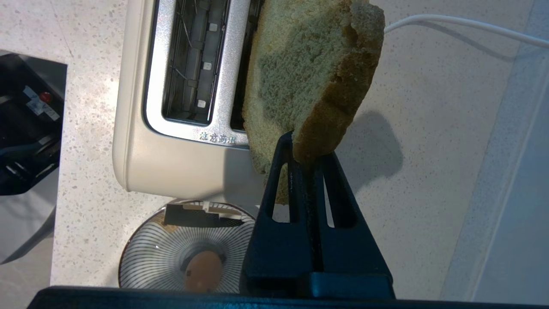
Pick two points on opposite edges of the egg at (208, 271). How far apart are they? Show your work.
True span ≈ 4.3 cm
Opposite edges: (185, 271), (222, 271)
Span in the image = 222 - 185 = 37 px
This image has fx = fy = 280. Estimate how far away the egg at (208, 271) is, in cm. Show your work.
Depth = focal length × true span / span in the image = 280 × 4.3 / 37 = 32.5 cm
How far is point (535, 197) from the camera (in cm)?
38.6
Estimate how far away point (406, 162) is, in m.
0.42
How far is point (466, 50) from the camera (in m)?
0.40
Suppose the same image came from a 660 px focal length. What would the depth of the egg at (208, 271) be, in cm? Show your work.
Depth = focal length × true span / span in the image = 660 × 4.3 / 37 = 76.7 cm
